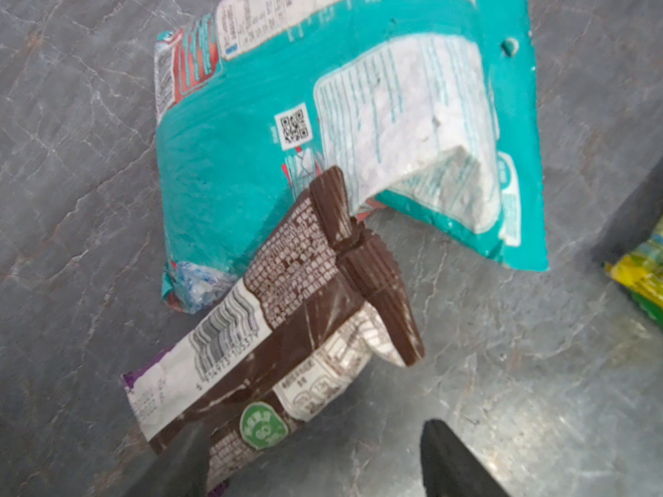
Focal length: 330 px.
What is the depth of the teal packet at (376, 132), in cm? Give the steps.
Physical size ~ 14.1 cm
Endpoints: (156, 146), (536, 123)
Size in pixels = sqrt((536 - 156)**2 + (146 - 123)**2) = 381 px
Distance from the camera = focal length * physical size / size in pixels = 330 * 14.1 / 381 = 12.2 cm
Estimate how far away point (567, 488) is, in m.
0.123
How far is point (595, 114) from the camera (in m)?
0.143
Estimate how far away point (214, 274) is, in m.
0.123
